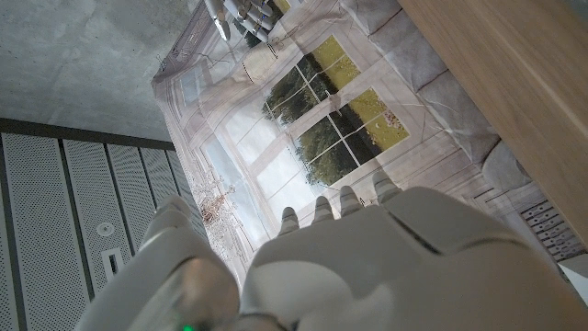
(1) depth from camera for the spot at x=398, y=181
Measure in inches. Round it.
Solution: 17 inches
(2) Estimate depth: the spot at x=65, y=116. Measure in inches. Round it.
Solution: 44 inches
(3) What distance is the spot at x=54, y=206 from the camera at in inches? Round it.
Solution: 38 inches
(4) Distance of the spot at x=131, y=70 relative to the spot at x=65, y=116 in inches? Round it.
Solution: 17 inches
